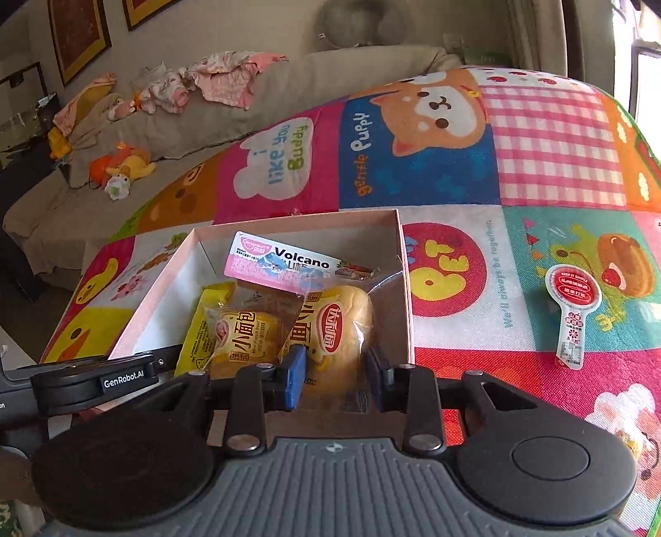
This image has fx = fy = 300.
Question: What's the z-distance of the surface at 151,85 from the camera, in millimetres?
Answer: 989 mm

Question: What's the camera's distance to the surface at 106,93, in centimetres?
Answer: 119.0 cm

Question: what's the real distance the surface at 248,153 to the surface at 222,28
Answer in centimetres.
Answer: 110.2 cm

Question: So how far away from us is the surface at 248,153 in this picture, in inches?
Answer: 16.8 in

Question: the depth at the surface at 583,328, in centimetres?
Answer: 18.4 cm

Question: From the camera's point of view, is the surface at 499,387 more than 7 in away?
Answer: No

